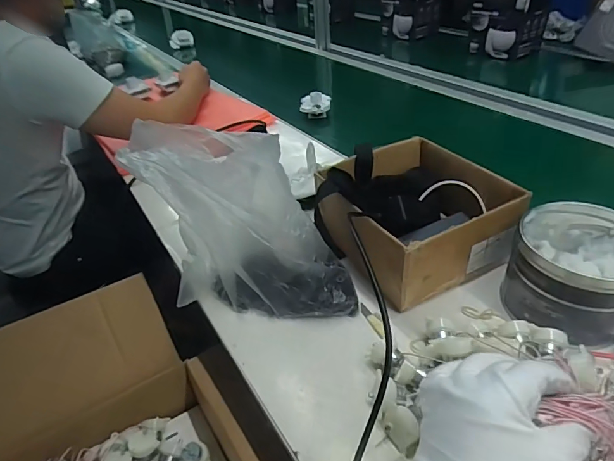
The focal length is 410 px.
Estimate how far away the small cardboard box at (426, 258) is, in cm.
54.4
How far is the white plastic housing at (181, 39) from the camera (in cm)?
167.2
